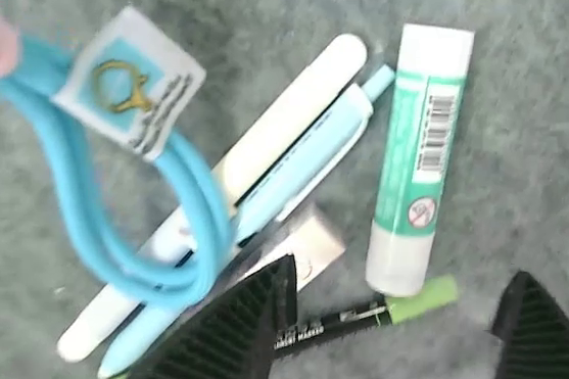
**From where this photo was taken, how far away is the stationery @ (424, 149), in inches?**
Roughly 5.5 in.

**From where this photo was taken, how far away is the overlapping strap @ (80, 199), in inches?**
Roughly 5.1 in.

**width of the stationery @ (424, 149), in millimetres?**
Roughly 20 mm.

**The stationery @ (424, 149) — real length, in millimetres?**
Roughly 85 mm.

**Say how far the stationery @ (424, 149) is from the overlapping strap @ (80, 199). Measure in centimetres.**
Roughly 9.9 cm.

